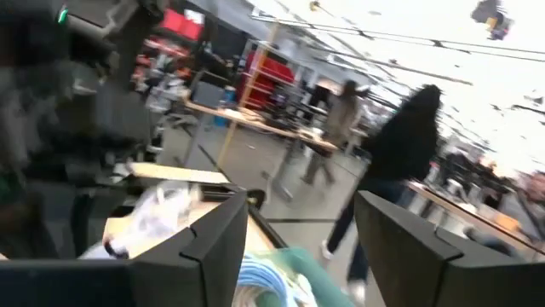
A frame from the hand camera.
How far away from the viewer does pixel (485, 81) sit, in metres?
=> 4.017 m
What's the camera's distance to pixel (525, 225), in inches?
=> 95.1 in
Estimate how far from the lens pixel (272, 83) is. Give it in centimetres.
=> 536.8 cm
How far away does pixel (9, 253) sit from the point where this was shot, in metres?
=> 0.165 m
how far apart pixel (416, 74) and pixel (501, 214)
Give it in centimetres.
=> 299.7 cm
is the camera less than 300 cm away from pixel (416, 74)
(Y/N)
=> N
